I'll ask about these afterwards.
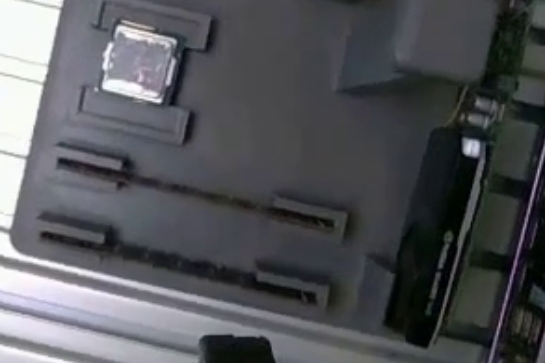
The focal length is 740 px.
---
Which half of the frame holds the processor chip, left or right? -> Left.
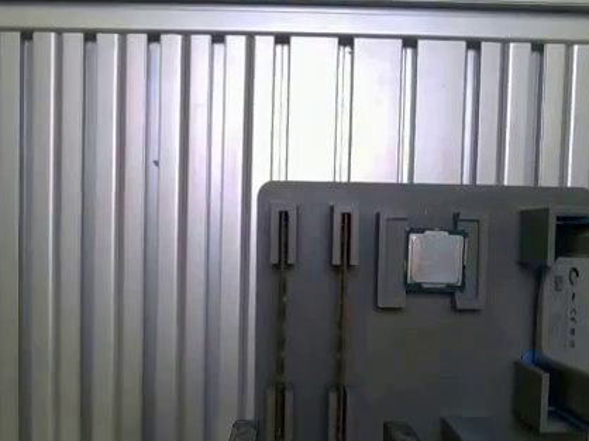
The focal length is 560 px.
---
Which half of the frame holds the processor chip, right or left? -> Right.
